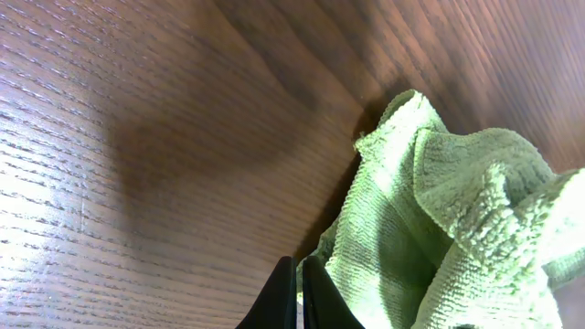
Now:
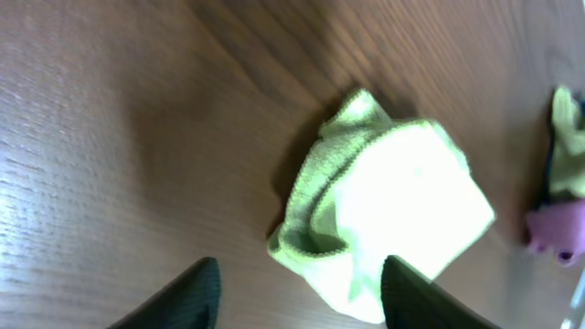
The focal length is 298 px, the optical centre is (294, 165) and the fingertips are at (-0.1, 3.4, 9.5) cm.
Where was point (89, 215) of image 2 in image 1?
[53, 261]
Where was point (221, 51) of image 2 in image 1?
[236, 37]
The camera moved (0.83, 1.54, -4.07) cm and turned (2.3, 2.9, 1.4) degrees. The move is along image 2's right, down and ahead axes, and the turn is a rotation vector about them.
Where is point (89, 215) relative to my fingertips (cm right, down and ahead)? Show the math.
In image 1: (53, 261)
Lens distortion: small
Corrected for the turn = (53, 261) rotated by (-2.3, -2.9, -1.4) degrees = (26, 285)
Disparity in y = 285 - 215 = 70 px
Pixels from centre = 285 - 165 = 120 px
Depth = (focal length × move down - pixels from centre × move ahead) / disparity = (298 × 1.54 - 120 × (-4.07)) / 70 = (458.92 - (-488.4)) / 70 = 947.32 / 70 = 13.5 cm
Right of the camera = (x - centre x) × depth / focal length = (89 - 294) × 13.5 / 298 = -9.3 cm
Down from the camera = (y - centre y) × depth / focal length = (215 - 165) × 13.5 / 298 = 2.3 cm
From the fingertips = (right, down, depth) - fingertips = (-9.3, 2.3, 13.5) - (-0.1, 3.4, 9.5) = (-9.2, -1.1, 4.0) cm
Between the fingers? no
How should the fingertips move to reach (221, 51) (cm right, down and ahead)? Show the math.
In image 1: (236, 37)
Lens distortion: small
Corrected for the turn = (236, 37) rotated by (-2.3, -2.9, -1.4) degrees = (218, 51)
Disparity in x = 218 - 221 = -3 px, too small to triangulate
Depth by eye ≈ 15.0 cm
Right of the camera = (x - centre x) × depth / focal length = (221 - 294) × 15.0 / 298 = -3.7 cm
Down from the camera = (y - centre y) × depth / focal length = (51 - 165) × 15.0 / 298 = -5.7 cm
From the fingertips = (right, down, depth) - fingertips = (-3.7, -5.7, 15.0) - (-0.1, 3.4, 9.5) = (-3.6, -9.1, 5.5) cm
Between the fingers? no
